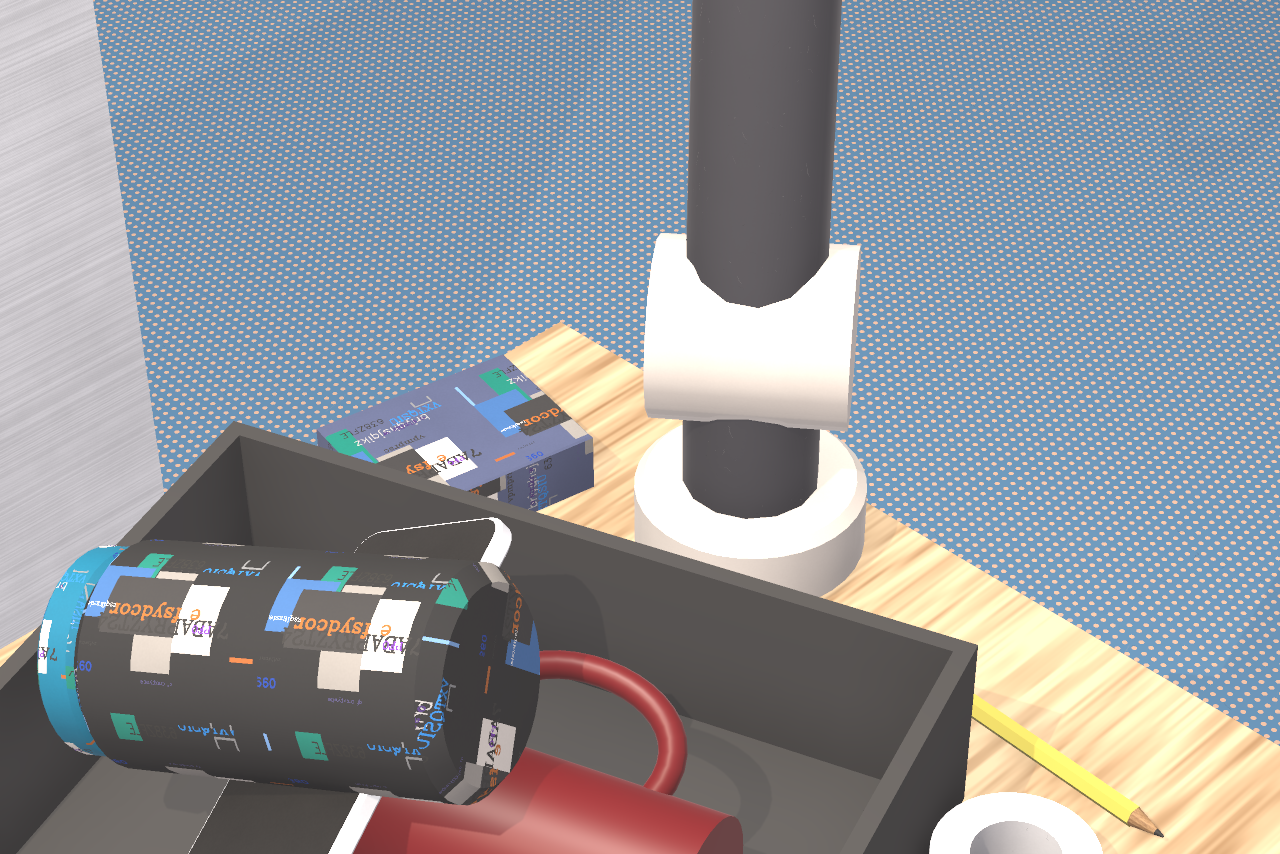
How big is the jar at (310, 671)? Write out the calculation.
Actual size ≈ 16.5 cm
Edges: (37, 652), (538, 687)
Size in the image = √((538 − 37)² + (687 − 652)²) = 502 px
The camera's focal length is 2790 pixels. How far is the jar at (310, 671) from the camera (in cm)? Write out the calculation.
Distance from the camera = focal length × actual size ÷ size in the image = 2790 × 16.5 ÷ 502 = 91.7 cm
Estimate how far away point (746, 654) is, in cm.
100.6
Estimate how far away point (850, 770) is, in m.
1.017
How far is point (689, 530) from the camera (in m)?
1.074
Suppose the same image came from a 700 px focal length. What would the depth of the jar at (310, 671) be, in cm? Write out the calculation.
Distance from the camera = focal length × actual size ÷ size in the image = 700 × 16.5 ÷ 502 = 23.0 cm
